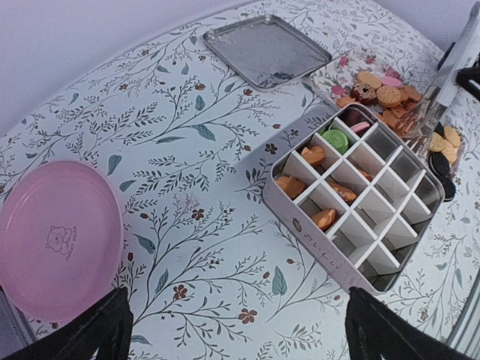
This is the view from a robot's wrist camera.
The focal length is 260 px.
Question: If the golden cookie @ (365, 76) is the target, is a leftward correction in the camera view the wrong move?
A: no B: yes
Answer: B

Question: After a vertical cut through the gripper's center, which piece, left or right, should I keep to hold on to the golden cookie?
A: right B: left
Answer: A

